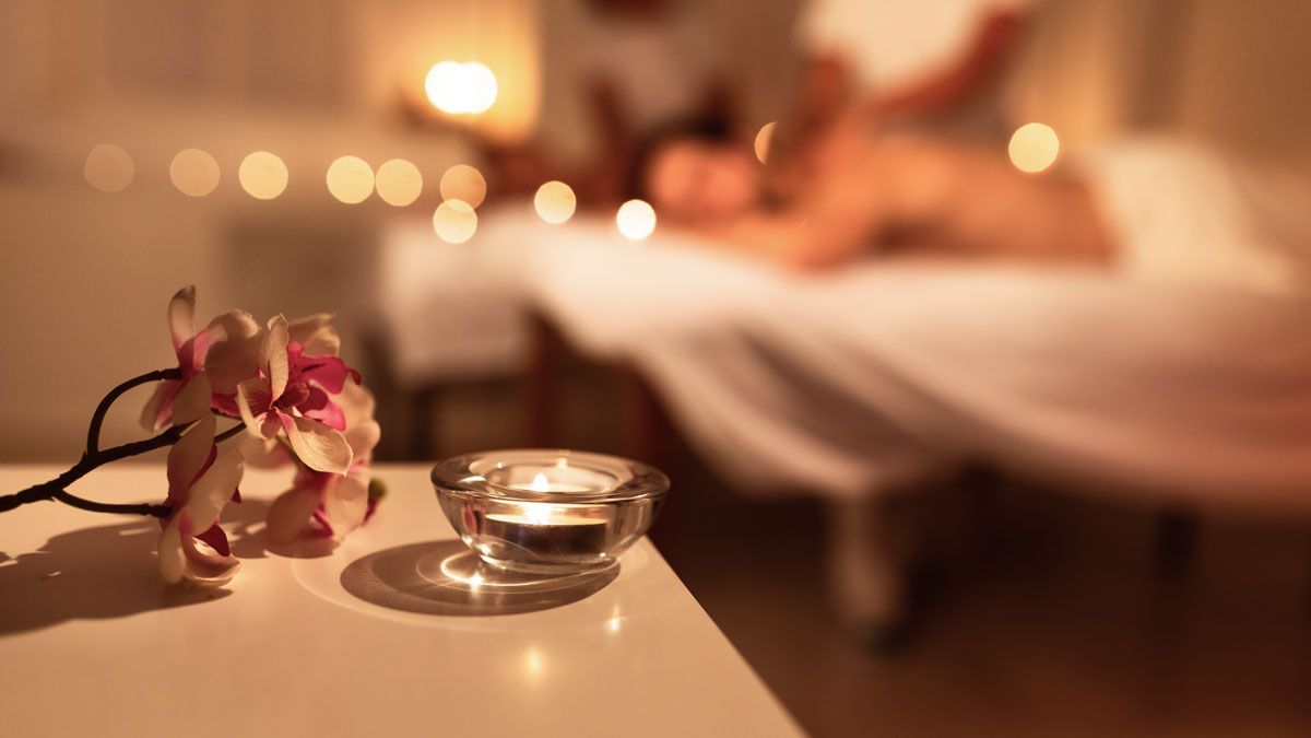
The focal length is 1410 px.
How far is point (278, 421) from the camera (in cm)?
53.5
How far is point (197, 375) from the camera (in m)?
0.523
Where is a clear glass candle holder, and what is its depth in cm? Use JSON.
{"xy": [548, 507], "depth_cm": 53.1}
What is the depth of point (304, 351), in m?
0.575
